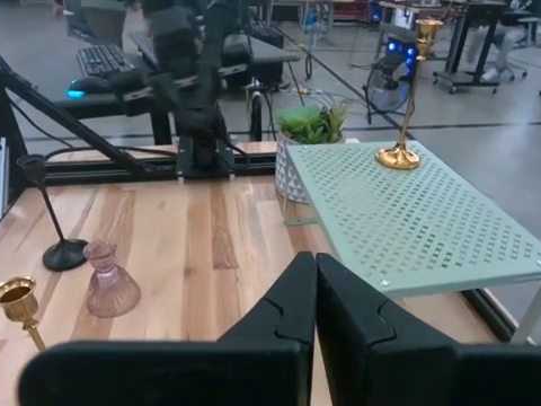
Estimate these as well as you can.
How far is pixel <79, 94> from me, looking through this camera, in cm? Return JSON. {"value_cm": 100.5}
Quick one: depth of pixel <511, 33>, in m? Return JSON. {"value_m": 4.166}
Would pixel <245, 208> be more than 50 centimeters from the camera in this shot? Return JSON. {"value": true}
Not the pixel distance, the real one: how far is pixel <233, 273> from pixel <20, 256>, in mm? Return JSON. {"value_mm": 329}
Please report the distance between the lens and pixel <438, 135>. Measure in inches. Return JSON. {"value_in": 123.0}
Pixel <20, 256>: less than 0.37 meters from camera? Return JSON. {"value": false}
